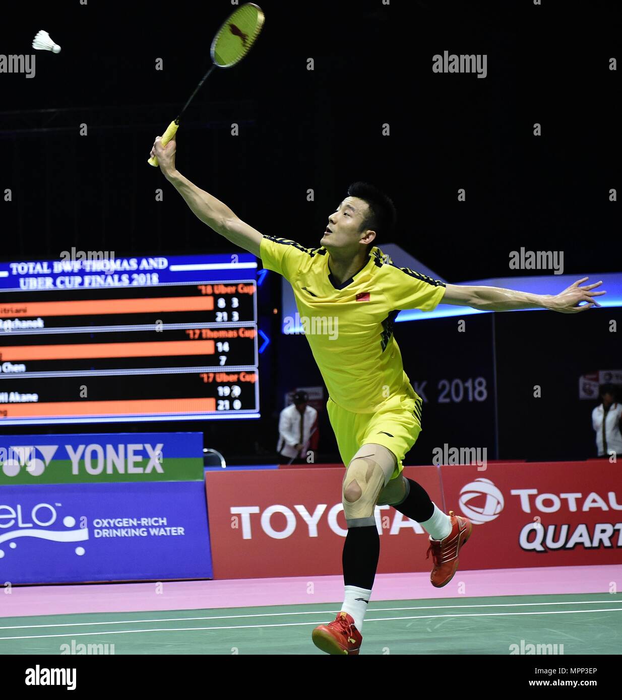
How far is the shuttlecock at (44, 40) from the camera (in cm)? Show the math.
Opposite edges: (32, 42), (61, 47)
Physical size ~ 24.1 cm
Size in pixels = sqrt((61 - 32)**2 + (47 - 42)**2) = 29 px
Focal length ~ 910 px
Depth = focal length * physical size / size in pixels = 910 * 24.1 / 29 = 756.2 cm
